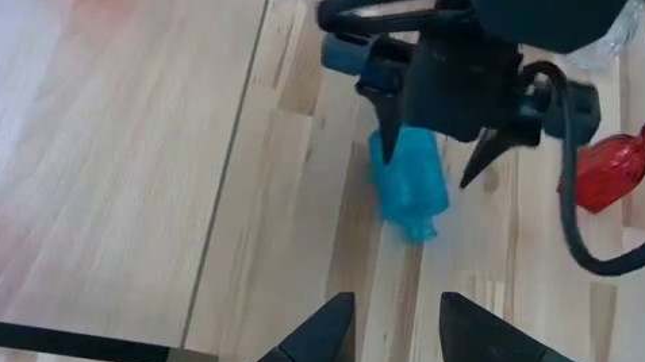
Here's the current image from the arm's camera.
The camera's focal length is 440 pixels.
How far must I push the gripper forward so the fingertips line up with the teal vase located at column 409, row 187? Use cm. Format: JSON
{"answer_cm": 29.8}
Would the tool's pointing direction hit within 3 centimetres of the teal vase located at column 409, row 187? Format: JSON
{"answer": false}
